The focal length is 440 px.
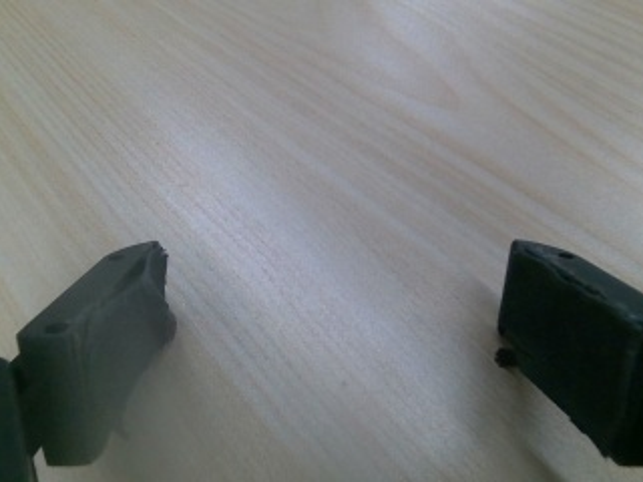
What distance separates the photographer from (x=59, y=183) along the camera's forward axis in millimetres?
121

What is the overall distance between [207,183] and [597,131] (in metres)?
0.120

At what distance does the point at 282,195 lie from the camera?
0.123 m

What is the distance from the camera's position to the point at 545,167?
132mm

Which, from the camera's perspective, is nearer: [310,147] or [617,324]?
[617,324]

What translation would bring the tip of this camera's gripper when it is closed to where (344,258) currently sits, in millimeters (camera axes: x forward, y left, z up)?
(2, -4, 2)

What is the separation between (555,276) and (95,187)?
0.379 feet

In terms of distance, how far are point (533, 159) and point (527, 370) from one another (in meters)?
0.069

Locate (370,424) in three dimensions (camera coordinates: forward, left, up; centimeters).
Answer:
(9.5, -1.1, -4.0)

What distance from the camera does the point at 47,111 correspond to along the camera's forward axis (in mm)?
134

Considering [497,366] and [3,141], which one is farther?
[3,141]

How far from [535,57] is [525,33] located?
0.013 metres

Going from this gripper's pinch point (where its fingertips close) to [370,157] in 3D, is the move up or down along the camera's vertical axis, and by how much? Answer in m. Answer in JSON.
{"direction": "up", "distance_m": 0.031}

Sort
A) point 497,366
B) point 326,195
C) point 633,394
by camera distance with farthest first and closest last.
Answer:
point 326,195 > point 497,366 > point 633,394

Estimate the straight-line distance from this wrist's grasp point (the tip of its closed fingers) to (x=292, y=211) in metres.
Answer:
0.019

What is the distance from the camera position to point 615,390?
0.066 meters

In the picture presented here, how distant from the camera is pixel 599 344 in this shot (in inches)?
2.70

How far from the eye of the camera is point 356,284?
111mm

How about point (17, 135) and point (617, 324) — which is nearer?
point (617, 324)

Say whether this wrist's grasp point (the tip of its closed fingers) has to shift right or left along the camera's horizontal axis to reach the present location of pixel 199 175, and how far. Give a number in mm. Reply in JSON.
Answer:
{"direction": "left", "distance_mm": 37}

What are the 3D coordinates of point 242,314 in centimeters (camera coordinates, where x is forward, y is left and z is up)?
(10.6, 1.9, -1.8)

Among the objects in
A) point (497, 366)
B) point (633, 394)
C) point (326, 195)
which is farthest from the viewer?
point (326, 195)

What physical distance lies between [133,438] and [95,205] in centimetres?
6.3

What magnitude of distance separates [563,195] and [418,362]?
6.6cm

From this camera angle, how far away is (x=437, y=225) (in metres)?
0.121

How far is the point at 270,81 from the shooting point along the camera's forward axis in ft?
0.476

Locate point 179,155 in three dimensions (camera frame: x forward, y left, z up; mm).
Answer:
(128, 42, 26)
